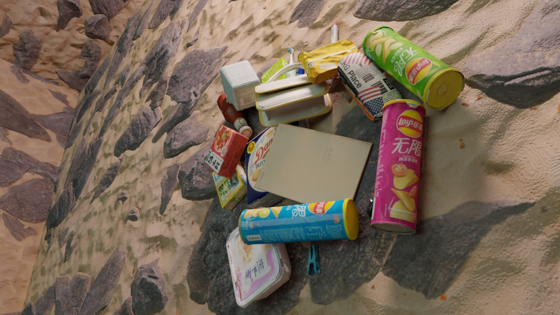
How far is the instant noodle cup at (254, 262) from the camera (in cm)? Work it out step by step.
Opposite edges: (238, 227), (238, 305)
Actual size across the line of sight ≈ 16.0 cm
Size in pixels = 305 - 227 = 78 px
Focal length ≈ 400 px
Depth = focal length · actual size / size in pixels = 400 · 16.0 / 78 = 82.1 cm
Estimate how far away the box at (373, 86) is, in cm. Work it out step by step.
Opposite edges: (338, 63), (382, 115)
Actual size across the line of sight ≈ 13.0 cm
Size in pixels = √((382 - 338)² + (115 - 63)²) = 68 px
Depth = focal length · actual size / size in pixels = 400 · 13.0 / 68 = 76.5 cm
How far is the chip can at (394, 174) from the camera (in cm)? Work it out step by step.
Opposite edges: (403, 99), (392, 233)
Actual size across the line of sight ≈ 21.8 cm
Size in pixels = √((403 - 392)² + (233 - 99)²) = 134 px
Depth = focal length · actual size / size in pixels = 400 · 21.8 / 134 = 65.1 cm
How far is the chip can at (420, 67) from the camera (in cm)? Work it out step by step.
Opposite edges: (367, 34), (457, 98)
Actual size across the line of sight ≈ 19.7 cm
Size in pixels = √((457 - 367)² + (98 - 34)²) = 110 px
Depth = focal length · actual size / size in pixels = 400 · 19.7 / 110 = 71.6 cm
